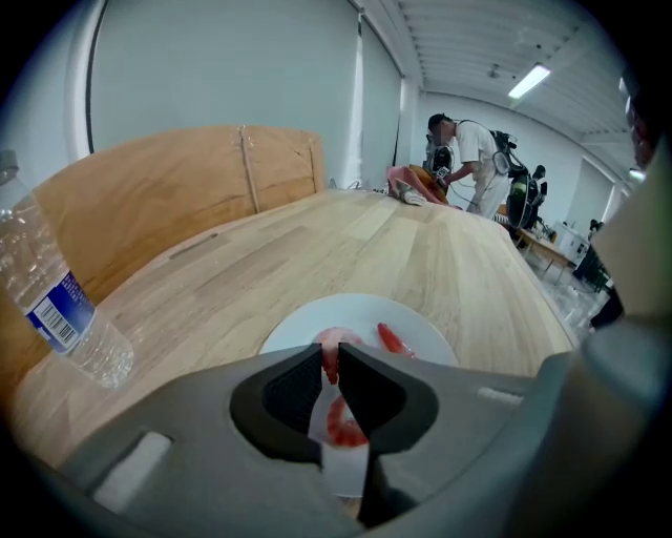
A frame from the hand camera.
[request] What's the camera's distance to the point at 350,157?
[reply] 1.345m.
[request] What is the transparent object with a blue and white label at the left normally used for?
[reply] It is normally used for holding drinking water.
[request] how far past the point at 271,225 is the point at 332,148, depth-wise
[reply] 0.733m.
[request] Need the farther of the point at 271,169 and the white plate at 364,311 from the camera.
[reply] The point at 271,169.
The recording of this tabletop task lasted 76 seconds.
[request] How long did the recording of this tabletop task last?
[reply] 76 seconds.
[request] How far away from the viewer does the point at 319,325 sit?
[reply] 0.140m.
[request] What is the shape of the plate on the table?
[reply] The plate is round.
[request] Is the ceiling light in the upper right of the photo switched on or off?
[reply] The ceiling light is switched on.
